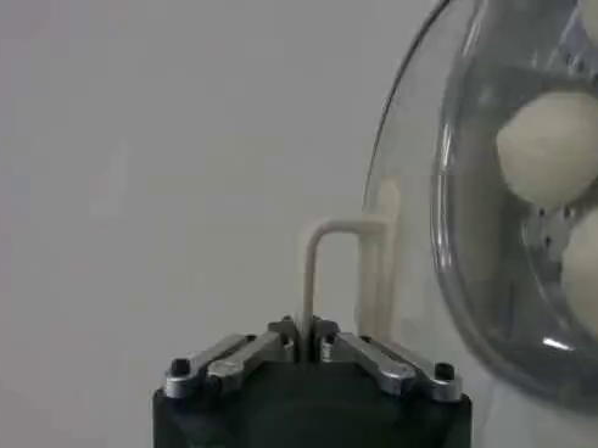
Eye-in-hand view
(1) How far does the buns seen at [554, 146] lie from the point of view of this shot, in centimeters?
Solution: Roughly 25.3 centimeters.
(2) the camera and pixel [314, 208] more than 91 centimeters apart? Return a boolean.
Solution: false
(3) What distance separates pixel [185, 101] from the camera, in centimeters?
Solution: The camera is 50.3 centimeters from pixel [185, 101].
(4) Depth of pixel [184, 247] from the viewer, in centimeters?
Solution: Approximately 53.4 centimeters.
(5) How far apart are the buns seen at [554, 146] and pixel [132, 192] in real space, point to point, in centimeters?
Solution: That's roughly 46.3 centimeters.
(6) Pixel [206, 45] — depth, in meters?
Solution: Maybe 0.491 meters.
